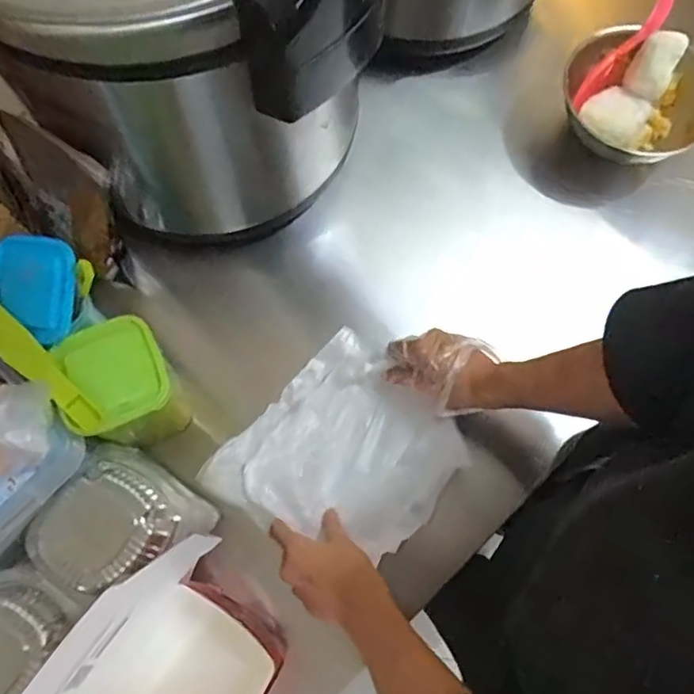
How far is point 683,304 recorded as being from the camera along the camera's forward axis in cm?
45.1

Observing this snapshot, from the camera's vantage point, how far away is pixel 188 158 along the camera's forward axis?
26.33 inches

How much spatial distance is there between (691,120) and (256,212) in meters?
0.615

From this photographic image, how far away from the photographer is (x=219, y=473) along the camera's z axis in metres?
0.622

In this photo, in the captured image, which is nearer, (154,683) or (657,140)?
(154,683)

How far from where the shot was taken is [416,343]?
0.624 metres

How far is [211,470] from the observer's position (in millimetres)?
622

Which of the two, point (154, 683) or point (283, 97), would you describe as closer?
point (283, 97)

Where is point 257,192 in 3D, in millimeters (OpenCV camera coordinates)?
(-110, -191, 720)

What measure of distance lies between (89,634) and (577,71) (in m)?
0.855

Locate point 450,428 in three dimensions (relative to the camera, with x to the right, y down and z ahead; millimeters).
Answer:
(119, 94, 670)

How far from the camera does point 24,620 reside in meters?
0.513

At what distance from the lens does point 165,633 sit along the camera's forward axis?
0.561m

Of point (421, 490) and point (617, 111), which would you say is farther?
point (617, 111)

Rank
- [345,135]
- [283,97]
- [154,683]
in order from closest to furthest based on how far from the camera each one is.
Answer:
[283,97] → [154,683] → [345,135]

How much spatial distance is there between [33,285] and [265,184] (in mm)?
295

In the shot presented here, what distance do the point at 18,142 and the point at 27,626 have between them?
1.487ft

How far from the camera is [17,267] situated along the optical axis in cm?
53.9

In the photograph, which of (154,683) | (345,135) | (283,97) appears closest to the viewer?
(283,97)

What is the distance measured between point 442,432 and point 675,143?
55.8 centimetres

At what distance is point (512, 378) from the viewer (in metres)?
0.584

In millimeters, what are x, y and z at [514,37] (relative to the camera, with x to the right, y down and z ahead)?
(241, -445, 838)

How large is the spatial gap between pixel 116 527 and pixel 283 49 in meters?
0.431
